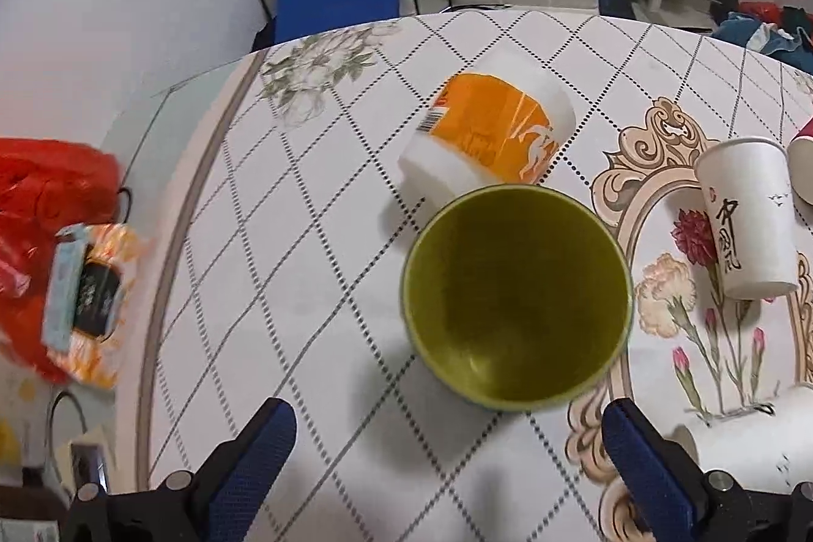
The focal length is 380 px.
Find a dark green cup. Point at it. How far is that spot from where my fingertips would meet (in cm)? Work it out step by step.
Where the fingertips would meet: at (446, 388), depth ~ 13.1 cm
Dark green cup: at (500, 246), depth ~ 14.5 cm
Ahead = object depth - fingertip depth = 14.5 - 13.1 = 1.4 cm
Right of the fingertips ~ 2.1 cm
Down from the fingertips ~ -5.2 cm
Distance = sqrt(ahead**2 + right**2 + down**2) = sqrt(1.4**2 + 2.1**2 + (-5.2)**2) = 5.8 cm
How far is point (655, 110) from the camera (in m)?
0.252
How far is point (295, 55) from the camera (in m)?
0.330
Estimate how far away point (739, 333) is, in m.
0.189
